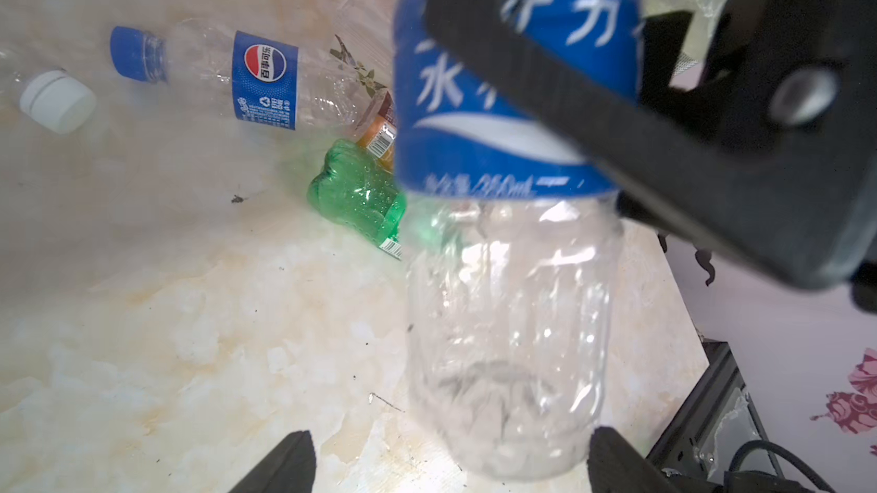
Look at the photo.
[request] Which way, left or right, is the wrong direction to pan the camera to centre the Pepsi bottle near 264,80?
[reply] right
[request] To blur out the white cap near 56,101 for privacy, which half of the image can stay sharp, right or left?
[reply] right
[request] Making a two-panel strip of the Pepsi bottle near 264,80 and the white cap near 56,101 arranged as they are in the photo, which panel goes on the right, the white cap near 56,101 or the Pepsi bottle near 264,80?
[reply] the Pepsi bottle
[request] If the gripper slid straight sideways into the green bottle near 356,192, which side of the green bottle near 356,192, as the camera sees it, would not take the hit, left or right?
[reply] left
